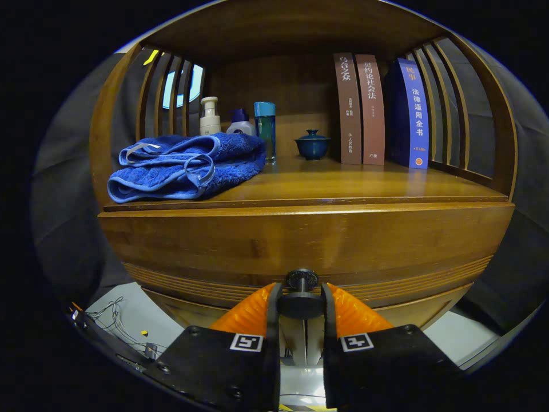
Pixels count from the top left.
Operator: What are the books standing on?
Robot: A brown wooden shelf
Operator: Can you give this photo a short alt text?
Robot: A gripper faces a wooden shelf holding a folded blue towel, some bottles, a small lidded pot and three thick books.
Operator: What's farther from the viewpoint: the point at (281, 104) or the point at (342, 323)? Use a full sentence.
Robot: In this photo, of the point at (281, 104) and the point at (342, 323), the more distant one is the point at (281, 104).
Operator: Where along the depth axis is the point near (301, 297), counting from the camera? Round it. Use a full sentence.
Robot: The camera sees the point near (301, 297) at a depth of 10cm.
Operator: What distance is the point at (310, 244) from the camera at? Round it. Use a full sentence.
Robot: Looking through the camera, the point at (310, 244) is about 12cm away.
Operator: Estimate the camera's range to the point at (186, 107). Round it. Use a full sentence.
Robot: Along the camera's viewing axis, the point at (186, 107) is 36cm out.
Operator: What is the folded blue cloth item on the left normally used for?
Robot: Drying or wiping things
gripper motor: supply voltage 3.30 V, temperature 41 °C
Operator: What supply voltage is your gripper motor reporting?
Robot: 3.30 V
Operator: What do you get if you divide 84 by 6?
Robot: 14
